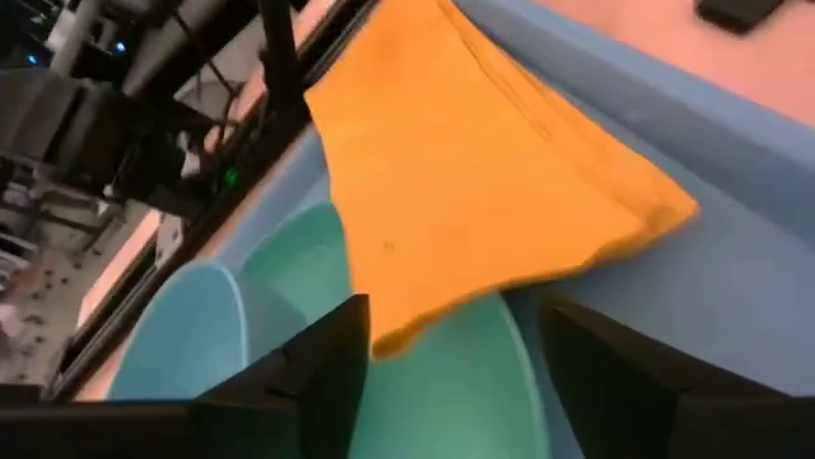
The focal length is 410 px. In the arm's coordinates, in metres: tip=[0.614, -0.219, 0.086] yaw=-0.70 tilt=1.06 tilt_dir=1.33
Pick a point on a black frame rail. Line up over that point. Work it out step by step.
Black frame rail: at (278, 120)
Spot straight below the gripper: (556, 361)
Gap right in the image ≈ -0.194 m
Gap up in the image ≈ 0.233 m
Image right, in the arm's axes = (cos(yaw), sin(yaw)) = (cos(-0.70), sin(-0.70)) = (0.765, -0.644)
Image up, in the arm's axes = (-sin(yaw), cos(yaw)) = (0.644, 0.765)
Move = gap right × image right + gap up × image up = -0.194 × (0.765, -0.644) + 0.233 × (0.644, 0.765) = (0.002, 0.303) m
New position = tip + move = (0.614, -0.219) + (0.002, 0.303) = (0.616, 0.084) m
Distance to move = √(0.002² + 0.303²) = 0.303 m
Already lined up (within 0.02 m)? 0.303 ≥ 0.02, so no
